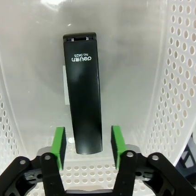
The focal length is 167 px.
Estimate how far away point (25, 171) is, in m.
0.087
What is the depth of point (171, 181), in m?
0.073
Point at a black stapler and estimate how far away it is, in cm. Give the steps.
Location: (82, 90)
Edges: (68, 94), (99, 92)
Span in the image = sqrt((99 - 68)**2 + (94 - 92)**2) = 31 px
True span ~ 2.7 cm
Distance = focal length * true span / span in the image = 167 * 2.7 / 31 = 14.5 cm
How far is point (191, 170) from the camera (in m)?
1.313
